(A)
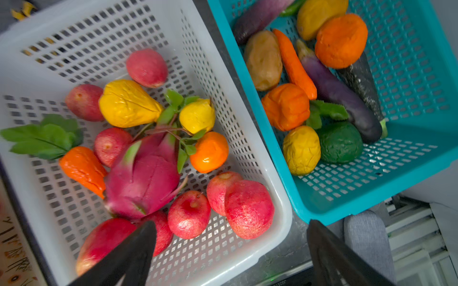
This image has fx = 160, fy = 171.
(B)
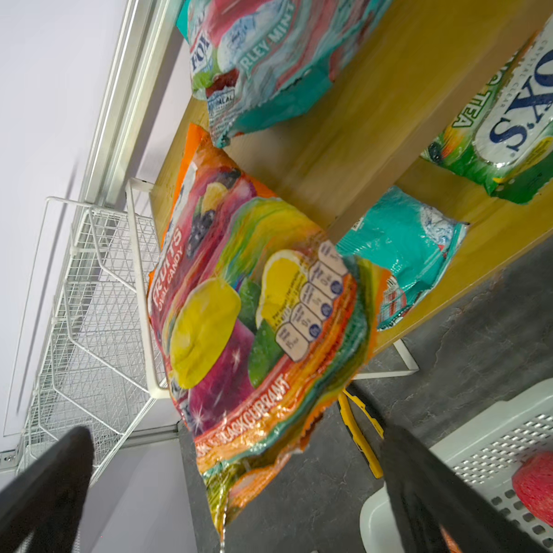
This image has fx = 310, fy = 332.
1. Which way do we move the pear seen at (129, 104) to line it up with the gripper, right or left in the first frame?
right
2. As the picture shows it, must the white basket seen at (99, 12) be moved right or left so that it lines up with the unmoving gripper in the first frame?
right
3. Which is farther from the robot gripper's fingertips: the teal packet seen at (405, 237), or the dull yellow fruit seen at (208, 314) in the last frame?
the teal packet
